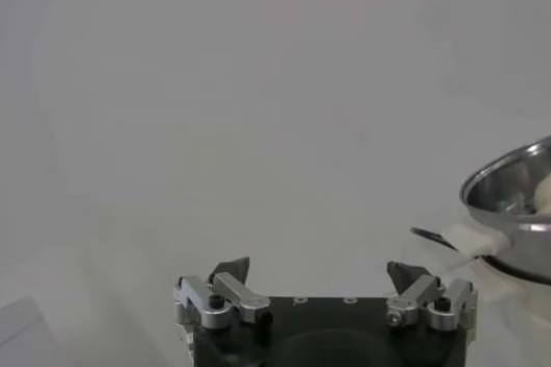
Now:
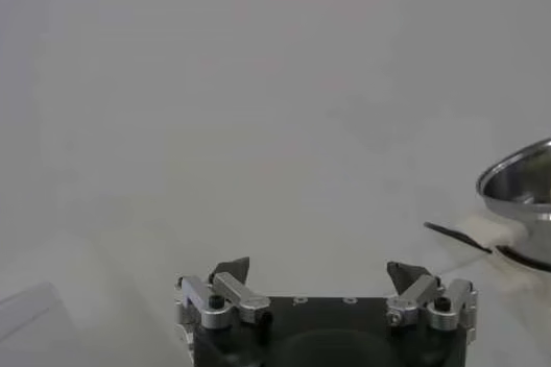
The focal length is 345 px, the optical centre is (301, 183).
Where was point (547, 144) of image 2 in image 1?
[528, 150]
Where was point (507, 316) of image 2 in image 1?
[494, 321]
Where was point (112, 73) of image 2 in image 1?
[92, 81]
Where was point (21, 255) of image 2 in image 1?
[0, 270]
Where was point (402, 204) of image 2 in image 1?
[388, 210]
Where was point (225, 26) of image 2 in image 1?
[207, 33]
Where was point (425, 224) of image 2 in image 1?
[411, 230]
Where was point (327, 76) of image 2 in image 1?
[311, 83]
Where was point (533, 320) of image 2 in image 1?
[518, 328]
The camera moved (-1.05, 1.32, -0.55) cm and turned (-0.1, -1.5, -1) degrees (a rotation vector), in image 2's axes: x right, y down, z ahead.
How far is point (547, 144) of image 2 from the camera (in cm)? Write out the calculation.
Same point in image 1: (528, 150)
Lens distortion: small
Without the rotation = (528, 150) rotated by (0.1, 1.5, 1) degrees = (542, 153)
Parallax in y = 153 − 144 = 9 px, too small to triangulate
Depth ≈ 49.6 cm
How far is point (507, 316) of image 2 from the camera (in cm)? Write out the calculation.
Same point in image 1: (494, 321)
Lens distortion: small
Without the rotation = (494, 321) rotated by (0.1, 1.5, 1) degrees = (503, 326)
Parallax in y = 326 − 316 = 10 px
Pixels from centre = 326 − 183 = 143 px
Depth = (focal length × move down − pixels from centre × move ahead) ÷ parallax = (345 × 1.32 − 143 × (-0.55)) ÷ 10 = (455.4 − (-78.65)) ÷ 10 = 534.05 ÷ 10 = 53.4 cm
